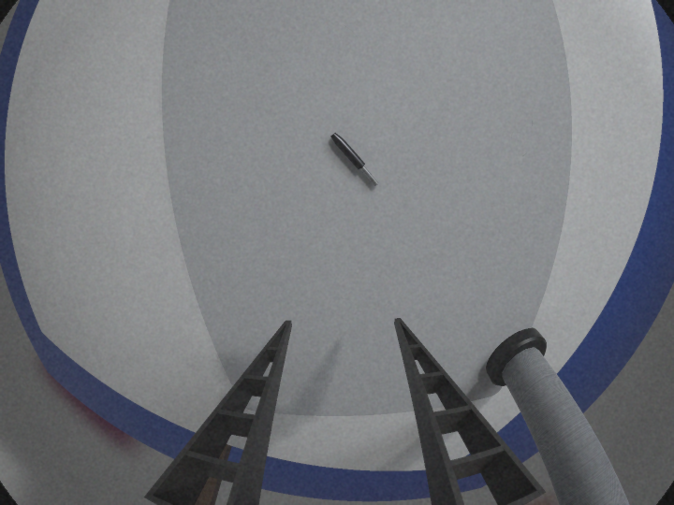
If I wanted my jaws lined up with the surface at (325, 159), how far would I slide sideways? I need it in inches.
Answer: left: 0.5 in
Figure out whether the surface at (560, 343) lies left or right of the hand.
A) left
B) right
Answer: B
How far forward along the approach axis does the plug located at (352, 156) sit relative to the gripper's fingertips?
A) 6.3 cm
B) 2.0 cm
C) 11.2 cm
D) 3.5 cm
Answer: A
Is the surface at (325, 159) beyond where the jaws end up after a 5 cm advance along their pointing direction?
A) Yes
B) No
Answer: A
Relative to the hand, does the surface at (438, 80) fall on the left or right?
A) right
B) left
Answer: A
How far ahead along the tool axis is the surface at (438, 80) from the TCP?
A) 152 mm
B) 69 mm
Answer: B
